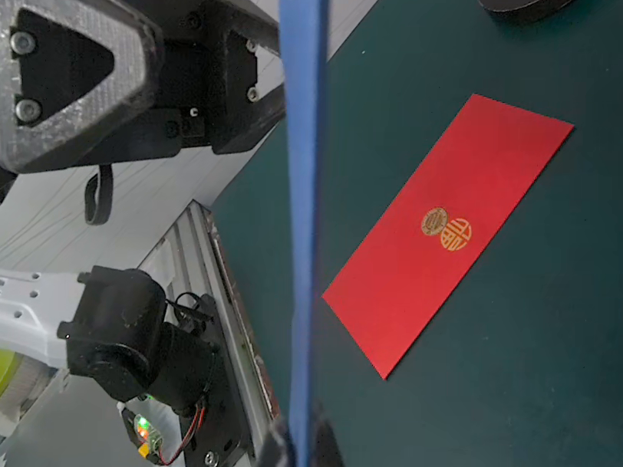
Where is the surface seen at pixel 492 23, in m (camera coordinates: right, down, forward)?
(0.170, -0.187, 0.477)

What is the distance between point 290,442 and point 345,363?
33.0 cm

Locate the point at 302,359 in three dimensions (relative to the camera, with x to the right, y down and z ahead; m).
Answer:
(-0.001, 0.016, 0.077)

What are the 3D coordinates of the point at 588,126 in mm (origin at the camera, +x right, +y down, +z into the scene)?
(189, -71, 358)

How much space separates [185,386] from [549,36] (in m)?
0.42

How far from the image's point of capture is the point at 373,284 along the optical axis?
0.43m

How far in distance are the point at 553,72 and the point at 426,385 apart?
240mm

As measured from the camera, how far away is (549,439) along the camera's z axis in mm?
298

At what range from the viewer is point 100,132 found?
0.18 metres

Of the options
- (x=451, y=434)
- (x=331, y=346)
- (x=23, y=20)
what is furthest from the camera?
(x=331, y=346)

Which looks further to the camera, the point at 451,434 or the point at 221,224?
the point at 221,224

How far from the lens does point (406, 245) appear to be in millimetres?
424

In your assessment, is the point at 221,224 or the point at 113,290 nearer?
the point at 113,290

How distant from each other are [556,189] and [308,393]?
32.7 centimetres

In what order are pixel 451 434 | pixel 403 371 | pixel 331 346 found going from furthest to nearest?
1. pixel 331 346
2. pixel 403 371
3. pixel 451 434

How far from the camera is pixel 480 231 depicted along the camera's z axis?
0.38m

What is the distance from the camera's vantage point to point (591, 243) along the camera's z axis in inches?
12.75

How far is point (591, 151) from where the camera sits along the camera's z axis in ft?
1.15

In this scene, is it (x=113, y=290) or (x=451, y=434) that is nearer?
(x=451, y=434)

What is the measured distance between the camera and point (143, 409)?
1.771ft

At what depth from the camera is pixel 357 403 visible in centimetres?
39.3

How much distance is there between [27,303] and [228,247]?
212 millimetres

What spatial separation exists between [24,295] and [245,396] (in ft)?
0.76
